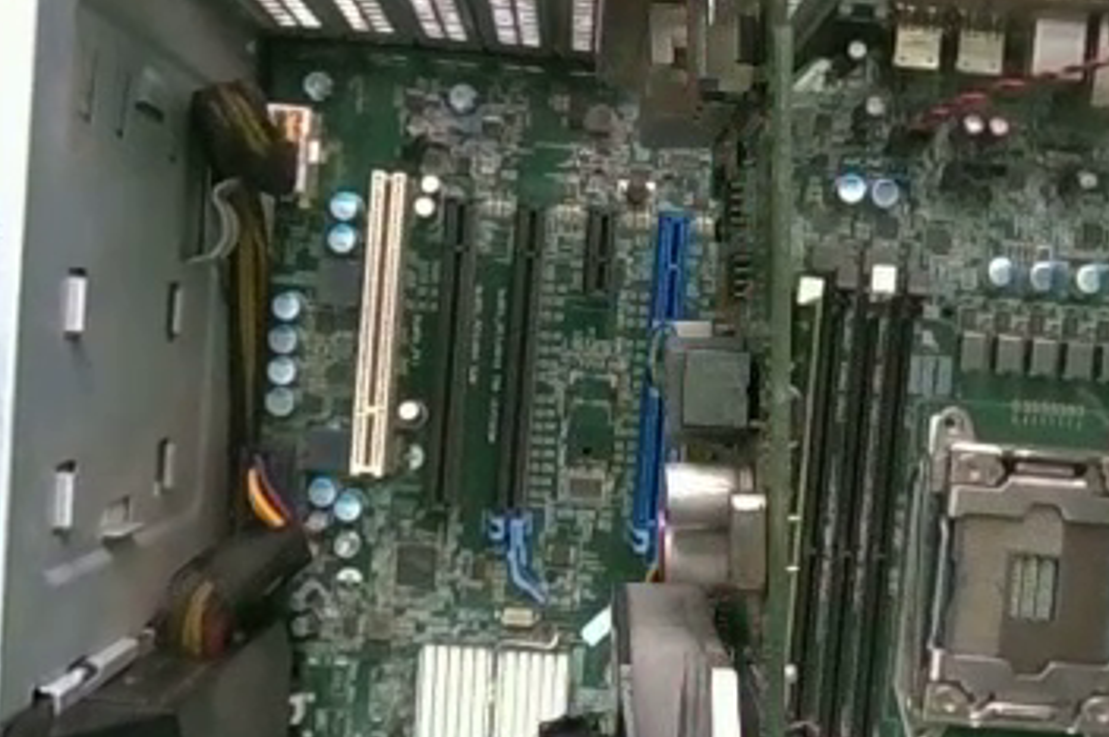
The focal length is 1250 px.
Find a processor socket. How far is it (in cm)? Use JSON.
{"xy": [1031, 599], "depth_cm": 36.5}
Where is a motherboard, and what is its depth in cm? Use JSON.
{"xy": [1066, 285], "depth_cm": 36.2}
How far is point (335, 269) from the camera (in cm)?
35.2
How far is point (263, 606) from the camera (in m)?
0.322
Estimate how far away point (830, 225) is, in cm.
36.0
